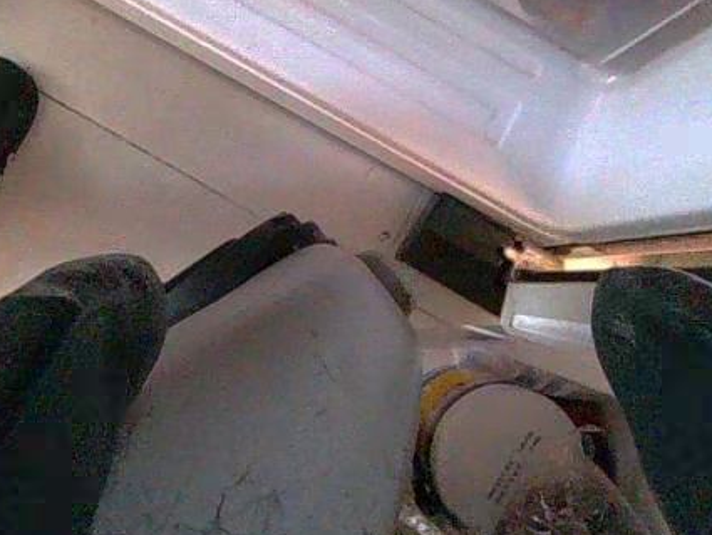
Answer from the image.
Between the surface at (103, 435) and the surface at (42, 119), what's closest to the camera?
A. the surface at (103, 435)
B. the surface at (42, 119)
A.
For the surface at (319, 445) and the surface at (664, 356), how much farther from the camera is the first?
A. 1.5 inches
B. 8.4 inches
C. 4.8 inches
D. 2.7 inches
A.
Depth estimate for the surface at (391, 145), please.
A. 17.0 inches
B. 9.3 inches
A.
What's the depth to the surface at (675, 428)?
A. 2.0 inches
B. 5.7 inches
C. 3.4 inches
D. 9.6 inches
C.
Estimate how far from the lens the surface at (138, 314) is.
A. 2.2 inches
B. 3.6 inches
B.
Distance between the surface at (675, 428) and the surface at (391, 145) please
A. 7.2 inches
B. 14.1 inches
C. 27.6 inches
B.
